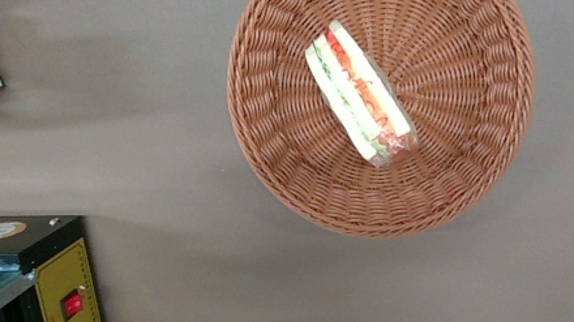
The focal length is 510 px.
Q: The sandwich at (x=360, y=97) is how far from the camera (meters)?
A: 0.44 meters
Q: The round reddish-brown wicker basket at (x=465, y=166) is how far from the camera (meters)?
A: 0.54 meters
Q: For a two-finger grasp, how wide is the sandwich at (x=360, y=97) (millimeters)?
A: 52 millimeters
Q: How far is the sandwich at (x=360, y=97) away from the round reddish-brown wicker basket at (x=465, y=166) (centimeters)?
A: 15 centimeters
